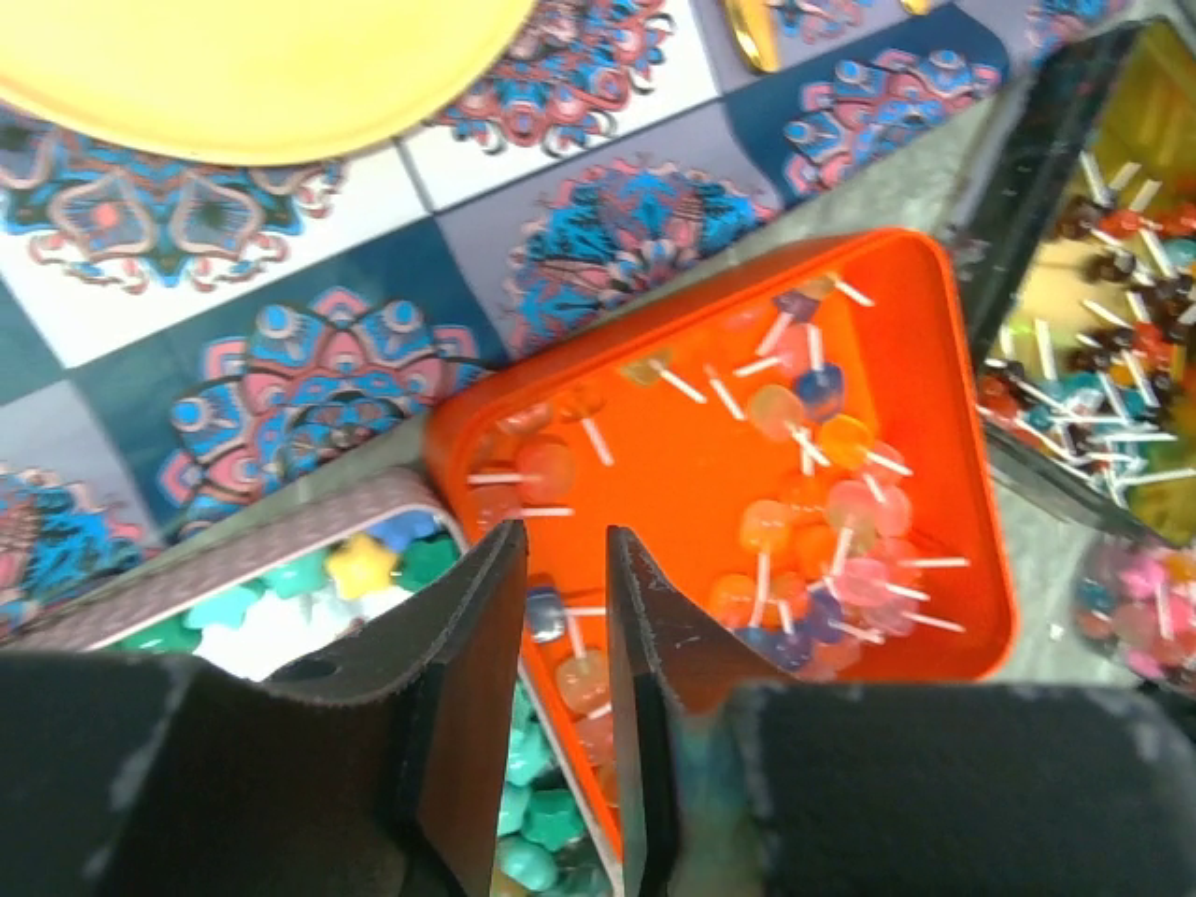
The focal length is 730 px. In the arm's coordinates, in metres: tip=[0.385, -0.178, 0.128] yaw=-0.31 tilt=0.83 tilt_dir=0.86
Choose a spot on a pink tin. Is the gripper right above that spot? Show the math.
Pink tin: pixel (243, 548)
Where the gripper would land: (457, 465)
Error right in the picture ≈ -0.065 m
Error up in the picture ≈ -0.019 m
Picture right, in the arm's axes = (cos(yaw), sin(yaw)) = (cos(-0.31), sin(-0.31)) = (0.952, -0.305)
Picture up, in the arm's axes = (-sin(yaw), cos(yaw)) = (0.305, 0.952)
Move = error right · picture right + error up · picture up = -0.065 · (0.952, -0.305) + (-0.019) · (0.305, 0.952) = (-0.068, 0.002) m
Target = tip + move = (0.385, -0.178) + (-0.068, 0.002) = (0.317, -0.176) m
Distance to move = √((-0.068)² + 0.002²) = 0.068 m
Lined up (within 0.02 m)? 0.068 ≥ 0.02, so no
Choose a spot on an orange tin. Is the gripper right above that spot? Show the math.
Orange tin: pixel (877, 299)
Where the gripper would land: (457, 465)
Error right in the picture ≈ 0.161 m
Error up in the picture ≈ 0.060 m
Picture right, in the arm's axes = (cos(yaw), sin(yaw)) = (cos(-0.31), sin(-0.31)) = (0.952, -0.305)
Picture up, in the arm's axes = (-sin(yaw), cos(yaw)) = (0.305, 0.952)
Move = error right · picture right + error up · picture up = 0.161 · (0.952, -0.305) + 0.060 · (0.305, 0.952) = (0.172, 0.008) m
Target = tip + move = (0.385, -0.178) + (0.172, 0.008) = (0.557, -0.170) m
Distance to move = √(0.172² + 0.008²) = 0.172 m
Lined up (within 0.02 m)? 0.172 ≥ 0.02, so no
